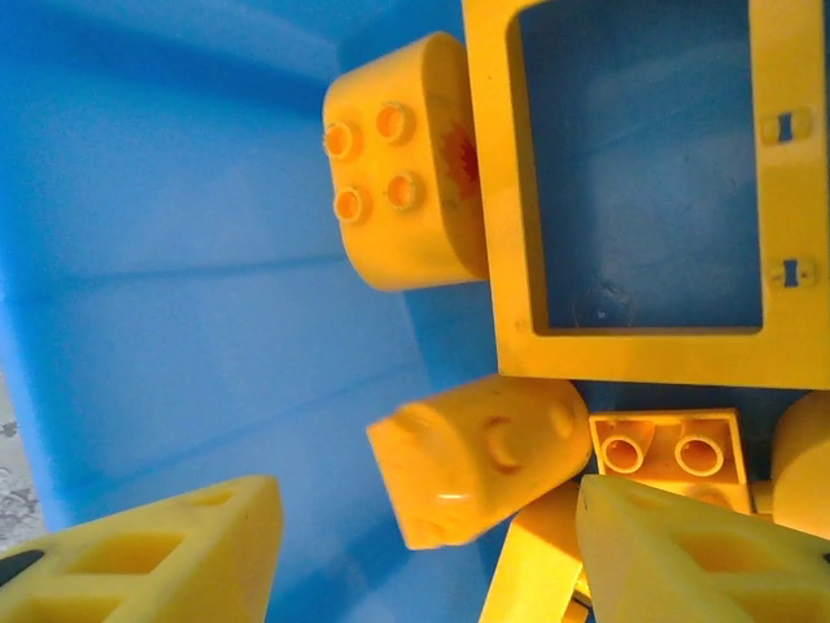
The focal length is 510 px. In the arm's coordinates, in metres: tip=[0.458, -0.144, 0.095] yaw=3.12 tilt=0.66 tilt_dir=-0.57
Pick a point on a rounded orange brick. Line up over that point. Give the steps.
Rounded orange brick: at (474, 454)
Going straight down, the gripper lands at: (477, 467)
Error right in the image ≈ -0.001 m
Error up in the image ≈ 0.002 m
Image right, in the arm's axes = (cos(yaw), sin(yaw)) = (cos(3.12), sin(3.12)) = (-1.000, 0.022)
Image up, in the arm's axes = (-sin(yaw), cos(yaw)) = (-0.022, -1.000)
Move = error right * image right + error up * image up = -0.001 * (-1.000, 0.022) + 0.002 * (-0.022, -1.000) = (0.001, -0.002) m
Goal = tip + move = (0.458, -0.144) + (0.001, -0.002) = (0.459, -0.146) m
Distance to move = sqrt(0.001^2 + (-0.002)^2) = 0.002 m
Lined up before moving (within 0.02 m)? 0.002 < 0.02, so yes
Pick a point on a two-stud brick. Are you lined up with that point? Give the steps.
Two-stud brick: at (668, 454)
Going straight down, the gripper lands at: (477, 467)
Error right in the image ≈ 0.033 m
Error up in the image ≈ -0.001 m
Image right, in the arm's axes = (cos(yaw), sin(yaw)) = (cos(3.12), sin(3.12)) = (-1.000, 0.022)
Image up, in the arm's axes = (-sin(yaw), cos(yaw)) = (-0.022, -1.000)
Move = error right * image right + error up * image up = 0.033 * (-1.000, 0.022) + (-0.001) * (-0.022, -1.000) = (-0.033, 0.002) m
Goal = tip + move = (0.458, -0.144) + (-0.033, 0.002) = (0.425, -0.142) m
Distance to move = sqrt((-0.033)^2 + 0.002^2) = 0.033 m
Lined up (within 0.02 m)? 0.033 >= 0.02, so no
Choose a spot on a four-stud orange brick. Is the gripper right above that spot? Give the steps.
Four-stud orange brick: at (396, 169)
Going straight down, the gripper lands at: (477, 467)
Error right in the image ≈ -0.026 m
Error up in the image ≈ 0.065 m
Image right, in the arm's axes = (cos(yaw), sin(yaw)) = (cos(3.12), sin(3.12)) = (-1.000, 0.022)
Image up, in the arm's axes = (-sin(yaw), cos(yaw)) = (-0.022, -1.000)
Move = error right * image right + error up * image up = -0.026 * (-1.000, 0.022) + 0.065 * (-0.022, -1.000) = (0.025, -0.066) m
Goal = tip + move = (0.458, -0.144) + (0.025, -0.066) = (0.483, -0.210) m
Distance to move = sqrt(0.025^2 + (-0.066)^2) = 0.071 m
Lined up (within 0.02 m)? 0.071 >= 0.02, so no
